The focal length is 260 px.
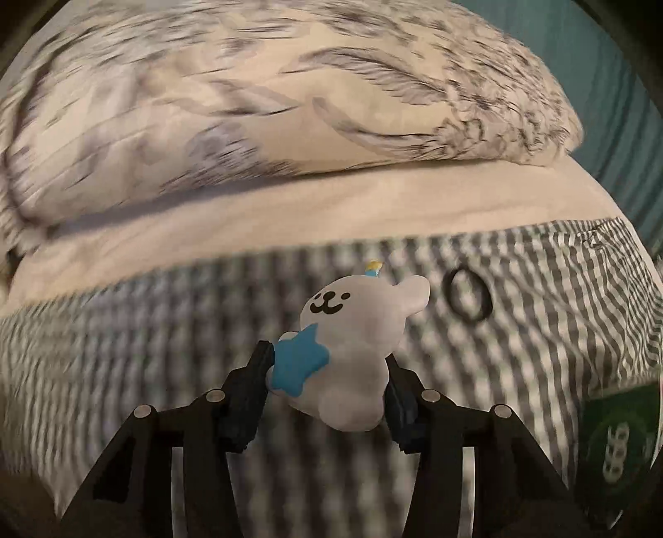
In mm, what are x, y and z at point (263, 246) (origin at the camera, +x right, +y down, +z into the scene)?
(-42, -26, 177)

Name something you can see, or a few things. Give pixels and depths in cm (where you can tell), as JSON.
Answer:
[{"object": "checkered bed", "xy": [560, 298]}, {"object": "white seal figurine", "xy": [356, 348], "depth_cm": 9.2}]

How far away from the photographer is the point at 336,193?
20.8cm

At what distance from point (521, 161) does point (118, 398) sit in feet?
1.621

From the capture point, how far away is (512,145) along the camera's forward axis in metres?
0.204

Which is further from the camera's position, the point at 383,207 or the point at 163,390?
the point at 383,207

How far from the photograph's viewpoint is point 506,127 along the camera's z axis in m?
0.181

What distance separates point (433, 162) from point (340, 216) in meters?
0.138

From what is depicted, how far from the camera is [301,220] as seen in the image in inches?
7.56

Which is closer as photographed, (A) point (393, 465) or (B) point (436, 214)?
(A) point (393, 465)

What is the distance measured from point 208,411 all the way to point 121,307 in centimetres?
14.3

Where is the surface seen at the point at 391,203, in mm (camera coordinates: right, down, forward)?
(58, -67, 201)

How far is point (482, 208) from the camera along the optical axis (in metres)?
0.201

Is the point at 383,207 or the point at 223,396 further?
the point at 383,207

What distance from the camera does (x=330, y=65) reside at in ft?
0.414

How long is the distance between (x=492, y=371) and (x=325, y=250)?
0.436 ft

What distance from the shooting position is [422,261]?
16.5 cm

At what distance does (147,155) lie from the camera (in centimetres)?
12.7
